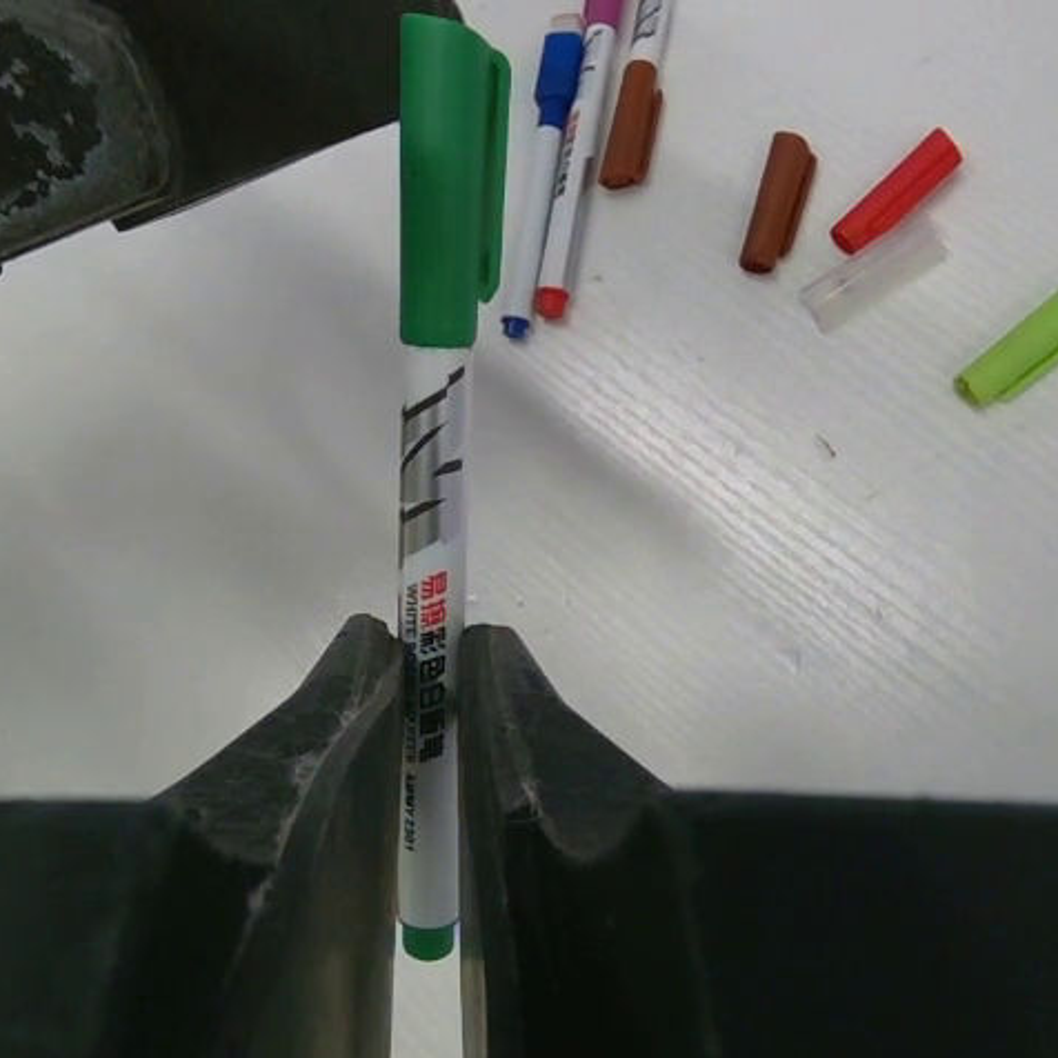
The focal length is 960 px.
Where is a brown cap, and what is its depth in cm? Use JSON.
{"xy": [792, 161], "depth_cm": 28.4}
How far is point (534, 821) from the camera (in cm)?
7.3
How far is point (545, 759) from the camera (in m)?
0.090
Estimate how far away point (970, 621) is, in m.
0.257
